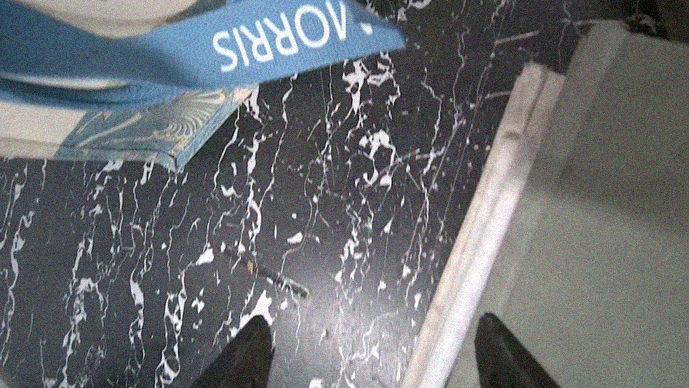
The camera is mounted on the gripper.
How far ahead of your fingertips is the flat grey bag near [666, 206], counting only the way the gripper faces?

2.2 inches

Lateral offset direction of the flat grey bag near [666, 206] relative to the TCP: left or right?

right

